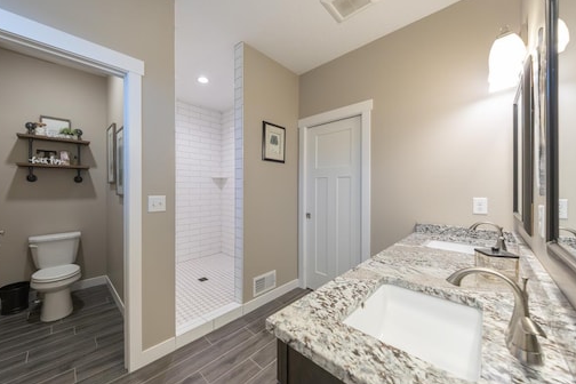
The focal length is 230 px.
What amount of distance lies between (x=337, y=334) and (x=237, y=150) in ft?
6.16

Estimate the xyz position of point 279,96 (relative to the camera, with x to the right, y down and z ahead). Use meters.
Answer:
(-0.14, -1.08, 2.57)

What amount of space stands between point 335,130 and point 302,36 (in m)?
0.98

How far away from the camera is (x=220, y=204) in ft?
13.6

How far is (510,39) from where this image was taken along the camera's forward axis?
1.42 m

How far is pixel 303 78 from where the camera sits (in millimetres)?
2814

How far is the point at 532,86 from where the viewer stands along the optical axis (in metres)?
1.33

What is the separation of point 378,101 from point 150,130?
2.02m

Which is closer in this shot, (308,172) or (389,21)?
(389,21)

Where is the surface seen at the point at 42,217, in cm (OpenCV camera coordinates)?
(-261, 27, 210)

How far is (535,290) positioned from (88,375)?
229 cm

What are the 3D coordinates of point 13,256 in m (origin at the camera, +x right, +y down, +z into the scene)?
(-2.75, 0.64, 1.95)

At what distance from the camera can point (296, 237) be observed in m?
2.87

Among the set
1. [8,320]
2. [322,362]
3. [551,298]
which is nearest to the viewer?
[322,362]

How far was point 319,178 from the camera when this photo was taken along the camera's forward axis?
9.02ft

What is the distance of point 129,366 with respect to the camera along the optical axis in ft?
4.57

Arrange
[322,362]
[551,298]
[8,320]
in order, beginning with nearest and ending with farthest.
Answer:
[322,362], [551,298], [8,320]

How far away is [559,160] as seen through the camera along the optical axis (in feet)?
2.78

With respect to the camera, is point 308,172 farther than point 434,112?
Yes

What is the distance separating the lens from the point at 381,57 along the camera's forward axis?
90.0 inches

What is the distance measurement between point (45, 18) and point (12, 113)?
172 cm

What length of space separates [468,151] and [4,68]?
4.21 meters

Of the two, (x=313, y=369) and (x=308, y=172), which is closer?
(x=313, y=369)
